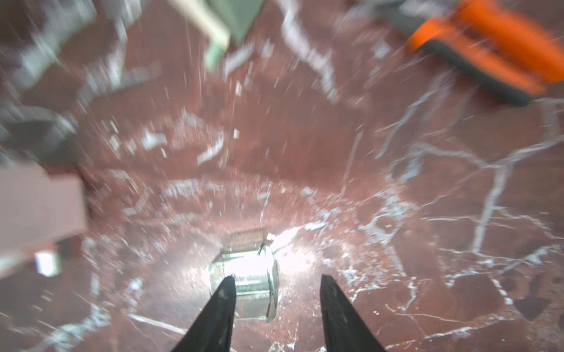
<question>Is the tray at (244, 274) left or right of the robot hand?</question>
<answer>Left</answer>
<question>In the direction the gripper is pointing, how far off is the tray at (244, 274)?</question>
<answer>About 7.5 centimeters</answer>
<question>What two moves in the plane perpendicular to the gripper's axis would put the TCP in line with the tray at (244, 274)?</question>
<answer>Left 3.5 centimeters; down 8.8 centimeters</answer>
